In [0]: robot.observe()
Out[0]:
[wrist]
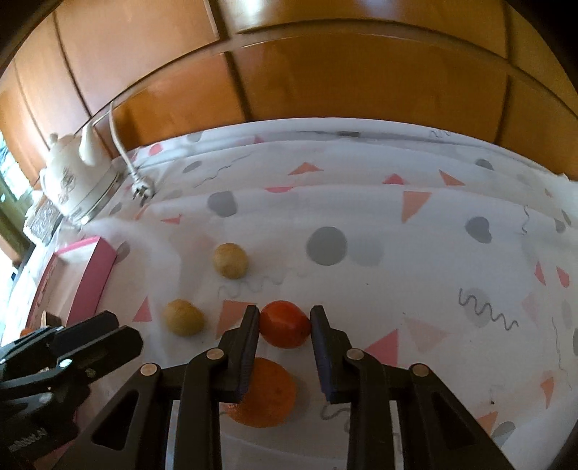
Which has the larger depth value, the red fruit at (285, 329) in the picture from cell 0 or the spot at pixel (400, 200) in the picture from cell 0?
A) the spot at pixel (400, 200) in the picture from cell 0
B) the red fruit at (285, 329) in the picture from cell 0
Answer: A
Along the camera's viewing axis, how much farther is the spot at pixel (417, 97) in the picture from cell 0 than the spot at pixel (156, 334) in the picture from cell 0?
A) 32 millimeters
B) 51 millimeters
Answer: B
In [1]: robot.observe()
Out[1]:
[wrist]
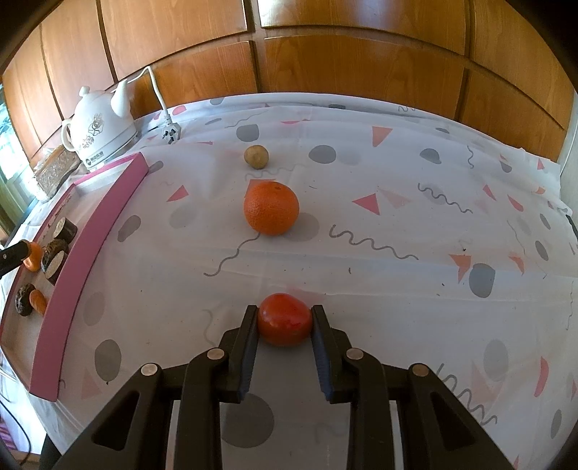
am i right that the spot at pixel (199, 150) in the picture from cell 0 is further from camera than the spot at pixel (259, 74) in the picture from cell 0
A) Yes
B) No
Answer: A
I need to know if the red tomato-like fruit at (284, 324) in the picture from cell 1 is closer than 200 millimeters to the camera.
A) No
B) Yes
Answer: B
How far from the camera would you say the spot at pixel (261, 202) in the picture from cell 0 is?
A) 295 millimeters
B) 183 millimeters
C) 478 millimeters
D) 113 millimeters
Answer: B
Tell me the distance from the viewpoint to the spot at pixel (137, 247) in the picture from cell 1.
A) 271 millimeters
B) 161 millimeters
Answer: B
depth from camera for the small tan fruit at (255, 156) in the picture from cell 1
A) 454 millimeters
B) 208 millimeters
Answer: B
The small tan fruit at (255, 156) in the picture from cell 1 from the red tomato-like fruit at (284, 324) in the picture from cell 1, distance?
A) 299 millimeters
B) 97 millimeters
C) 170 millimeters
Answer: C
